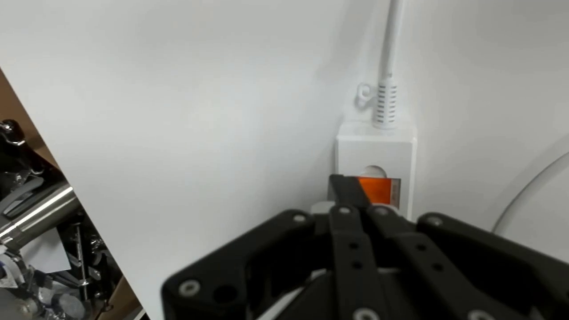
**Say how much deeper the spot at pixel (151, 278) sits than the spot at pixel (430, 106). Use inches. Tell me briefly.**
Around 6.0 inches deeper.

**What is the depth value of the switch at (378, 189), in inches? Tell me briefly.**
Around 7.9 inches.

**The spot at pixel (462, 208) is how far from the camera, in inches? Answer in a sentence.**
The depth is 9.1 inches.

**Is it the spot at pixel (546, 119) or the spot at pixel (22, 226) that's closer to the camera? Answer in a sentence.**
The spot at pixel (546, 119) is nearer the lens.

**Let me know the depth of the spot at pixel (459, 275). Use inches. Answer in a sentence.**
Its depth is about 3.4 inches.

